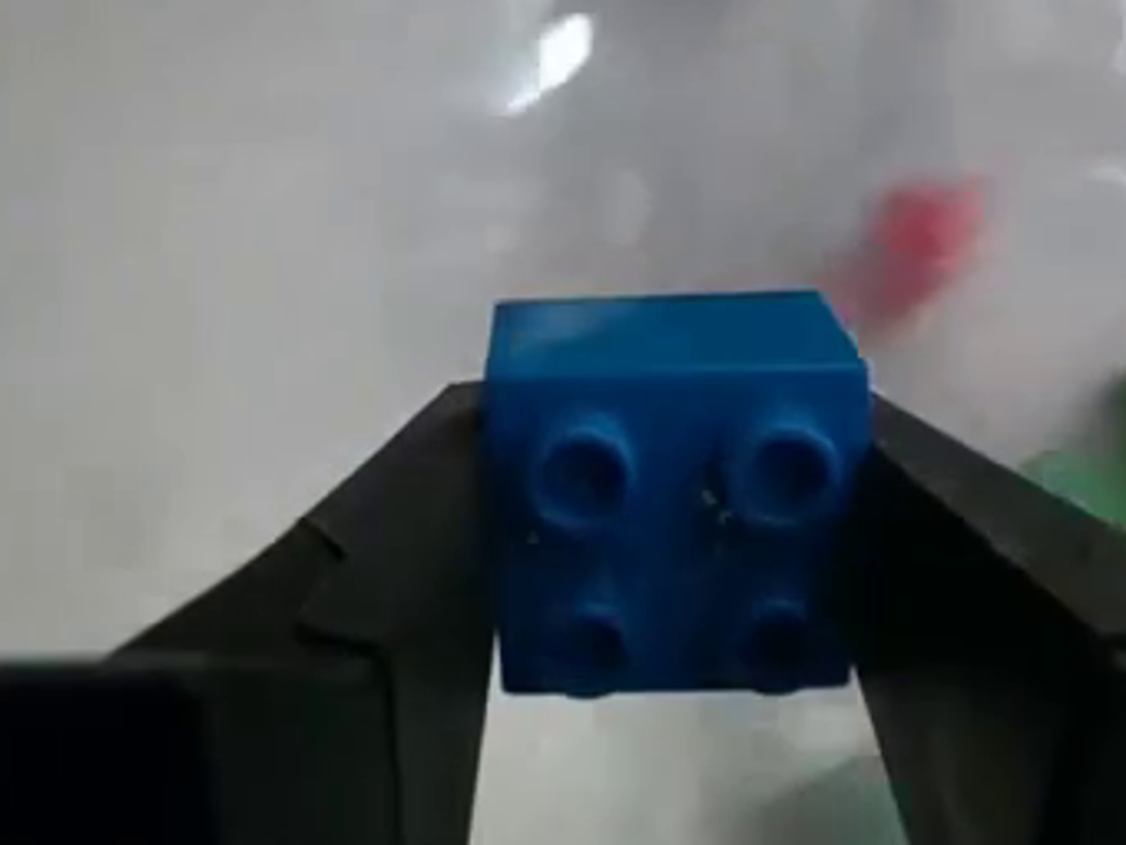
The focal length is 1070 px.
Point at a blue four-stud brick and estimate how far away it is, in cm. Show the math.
Location: (673, 482)
Edges: (675, 297), (682, 691)
Size in the image = sqrt((682 - 675)**2 + (691 - 297)**2) = 394 px
True size ~ 3.5 cm
Depth = focal length * true size / size in the image = 1070 * 3.5 / 394 = 9.5 cm
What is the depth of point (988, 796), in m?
0.07
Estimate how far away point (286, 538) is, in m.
0.07
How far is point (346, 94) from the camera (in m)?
0.32
